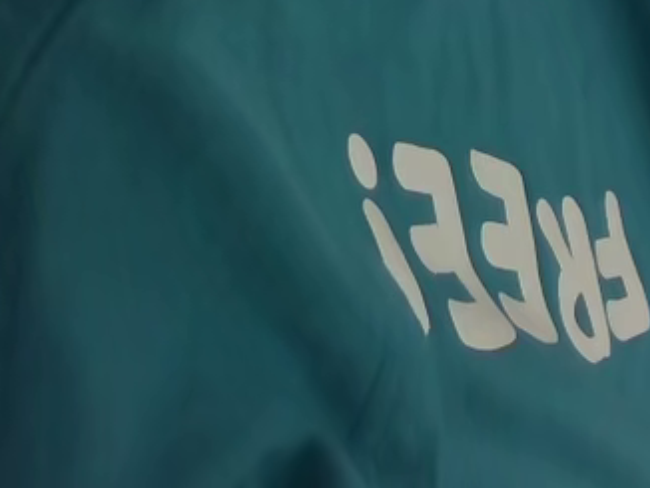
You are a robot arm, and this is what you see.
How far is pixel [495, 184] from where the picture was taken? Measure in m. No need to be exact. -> about 0.33 m
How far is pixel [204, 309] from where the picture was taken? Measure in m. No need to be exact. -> about 0.20 m
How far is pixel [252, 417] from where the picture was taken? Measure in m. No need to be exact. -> about 0.21 m
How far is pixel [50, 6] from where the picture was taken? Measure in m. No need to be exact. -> about 0.18 m
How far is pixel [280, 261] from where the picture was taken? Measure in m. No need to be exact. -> about 0.22 m
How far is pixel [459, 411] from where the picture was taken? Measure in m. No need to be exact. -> about 0.27 m
